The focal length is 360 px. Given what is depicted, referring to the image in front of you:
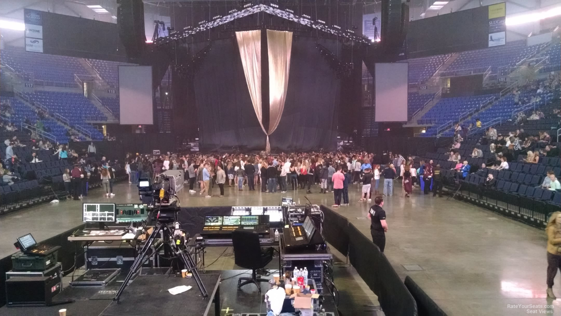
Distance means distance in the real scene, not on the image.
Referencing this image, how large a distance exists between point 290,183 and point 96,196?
7.63 m

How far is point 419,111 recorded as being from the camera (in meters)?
25.2

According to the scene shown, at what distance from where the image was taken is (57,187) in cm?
1328

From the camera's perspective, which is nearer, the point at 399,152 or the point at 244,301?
the point at 244,301

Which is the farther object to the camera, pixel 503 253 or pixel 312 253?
pixel 503 253

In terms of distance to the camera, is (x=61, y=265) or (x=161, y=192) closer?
(x=161, y=192)

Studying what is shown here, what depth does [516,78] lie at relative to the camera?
22.7 metres

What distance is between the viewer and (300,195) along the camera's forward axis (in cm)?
1286

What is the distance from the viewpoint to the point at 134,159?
60.0 feet

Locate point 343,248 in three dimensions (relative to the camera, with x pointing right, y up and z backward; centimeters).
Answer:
(116, -166, -662)

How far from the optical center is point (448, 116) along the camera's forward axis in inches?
910

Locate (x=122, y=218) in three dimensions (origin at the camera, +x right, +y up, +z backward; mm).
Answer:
(-2912, -1106, -6629)

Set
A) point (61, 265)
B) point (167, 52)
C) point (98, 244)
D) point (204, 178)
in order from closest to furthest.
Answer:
point (61, 265) < point (98, 244) < point (204, 178) < point (167, 52)

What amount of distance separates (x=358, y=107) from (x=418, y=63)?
31.7 feet

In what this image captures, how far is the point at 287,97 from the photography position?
71.2ft

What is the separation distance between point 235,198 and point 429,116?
1677 cm

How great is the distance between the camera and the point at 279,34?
19.0 meters

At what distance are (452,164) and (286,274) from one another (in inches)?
499

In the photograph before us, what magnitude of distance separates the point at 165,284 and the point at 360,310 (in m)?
2.70

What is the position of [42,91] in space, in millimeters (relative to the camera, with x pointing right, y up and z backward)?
(-15514, 4342, -23484)

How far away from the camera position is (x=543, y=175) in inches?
427

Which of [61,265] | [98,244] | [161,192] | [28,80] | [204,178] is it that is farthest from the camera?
[28,80]

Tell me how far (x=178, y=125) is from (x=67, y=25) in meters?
8.51
